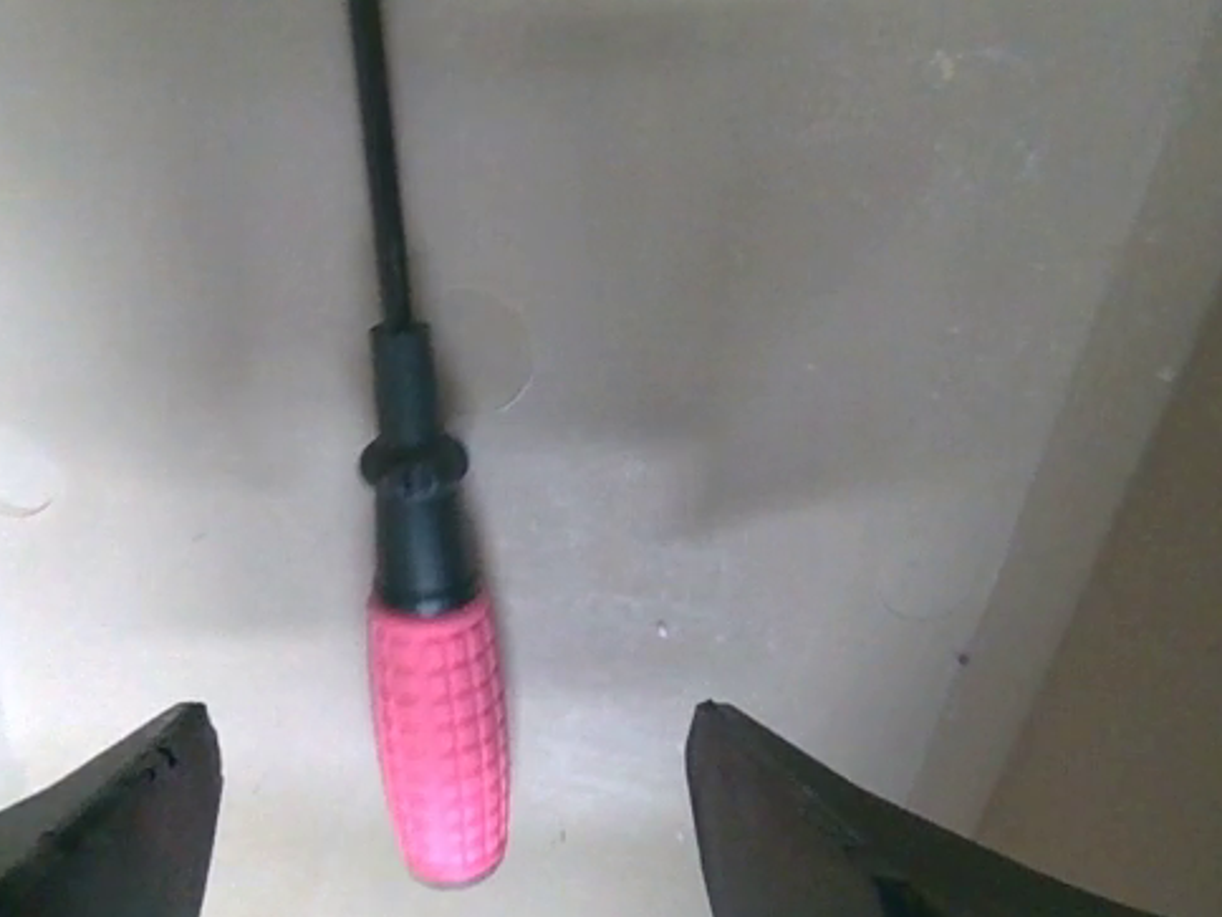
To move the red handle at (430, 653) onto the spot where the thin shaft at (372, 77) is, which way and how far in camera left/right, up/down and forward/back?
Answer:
Left: 0.006 m, up: 0.076 m, back: 0.035 m.
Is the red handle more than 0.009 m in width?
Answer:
Yes.
